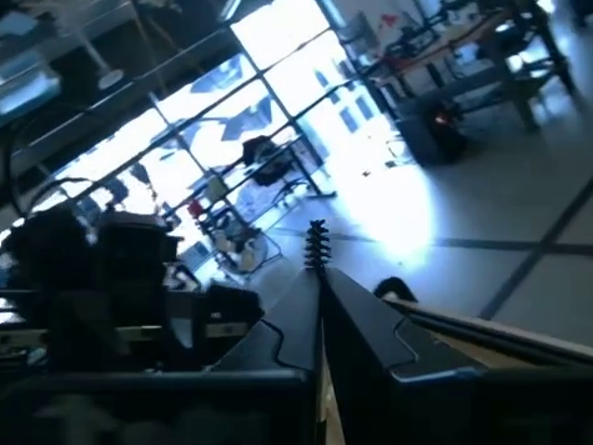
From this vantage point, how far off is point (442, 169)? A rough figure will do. Maybe 136 inches.
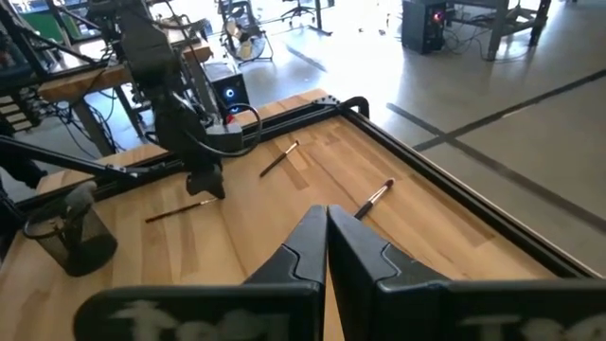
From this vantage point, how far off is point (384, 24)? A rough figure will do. Maybe 163 inches.
